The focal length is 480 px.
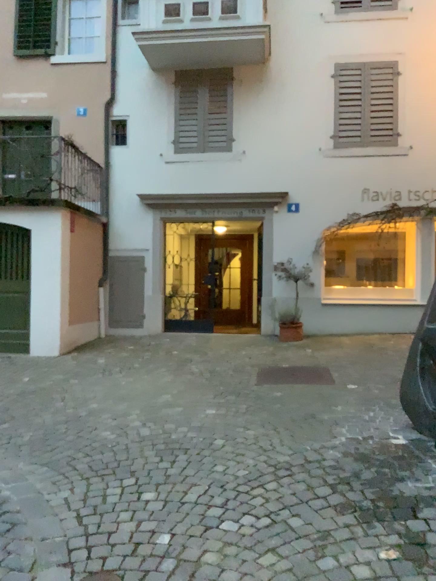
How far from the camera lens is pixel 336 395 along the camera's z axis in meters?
4.58

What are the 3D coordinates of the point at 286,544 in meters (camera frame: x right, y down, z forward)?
(0.32, 1.22, 2.28)

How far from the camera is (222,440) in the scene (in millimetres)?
3629

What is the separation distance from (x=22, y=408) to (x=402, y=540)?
3591 millimetres

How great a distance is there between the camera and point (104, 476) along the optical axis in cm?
315

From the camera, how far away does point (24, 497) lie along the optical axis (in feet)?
9.58

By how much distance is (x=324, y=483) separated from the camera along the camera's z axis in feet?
9.24

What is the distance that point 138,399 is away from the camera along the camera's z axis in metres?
4.81

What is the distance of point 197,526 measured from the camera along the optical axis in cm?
249

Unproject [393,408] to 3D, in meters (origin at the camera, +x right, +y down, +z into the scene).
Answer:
(1.47, 1.04, 4.05)

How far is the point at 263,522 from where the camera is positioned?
8.12 feet

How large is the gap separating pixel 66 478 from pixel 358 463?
1879 mm

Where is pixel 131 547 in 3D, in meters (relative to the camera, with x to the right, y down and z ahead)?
(-0.42, 1.28, 2.37)

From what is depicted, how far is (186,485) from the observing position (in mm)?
2945
